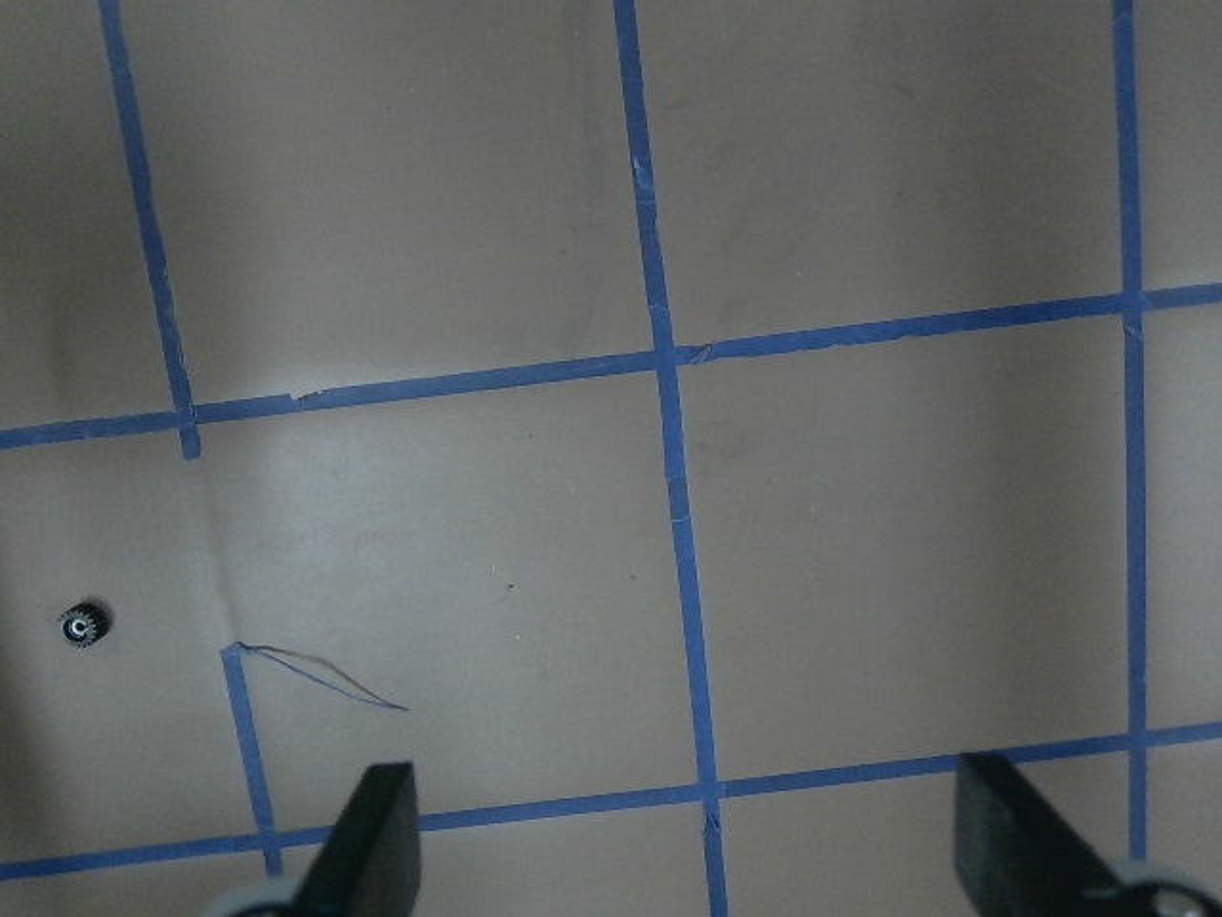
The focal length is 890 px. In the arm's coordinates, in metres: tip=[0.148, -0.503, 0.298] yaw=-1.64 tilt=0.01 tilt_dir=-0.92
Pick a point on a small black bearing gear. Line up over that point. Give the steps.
Small black bearing gear: at (86, 621)
Spot straight below the gripper: (634, 509)
Error right in the image ≈ -0.288 m
Error up in the image ≈ -0.051 m
Image right, in the arm's axes = (cos(yaw), sin(yaw)) = (cos(-1.64), sin(-1.64)) = (-0.069, -0.998)
Image up, in the arm's axes = (-sin(yaw), cos(yaw)) = (0.998, -0.069)
Move = error right × image right + error up × image up = -0.288 × (-0.069, -0.998) + (-0.051) × (0.998, -0.069) = (-0.031, 0.291) m
Target = tip + move = (0.148, -0.503) + (-0.031, 0.291) = (0.117, -0.212) m
Distance to move = √((-0.031)² + 0.291²) = 0.293 m
Lined up before the move (within 0.02 m)? 0.293 ≥ 0.02, so no
